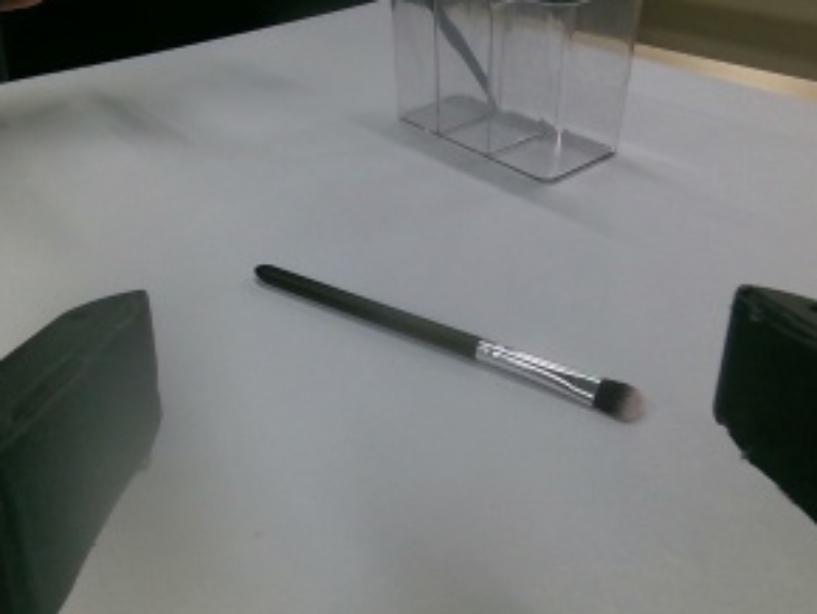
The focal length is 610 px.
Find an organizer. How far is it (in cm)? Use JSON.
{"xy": [514, 12], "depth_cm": 27.7}
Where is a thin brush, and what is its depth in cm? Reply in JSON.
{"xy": [604, 395], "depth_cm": 18.6}
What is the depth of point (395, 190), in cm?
31.2
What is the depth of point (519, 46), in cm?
28.2
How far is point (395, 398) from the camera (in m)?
0.20
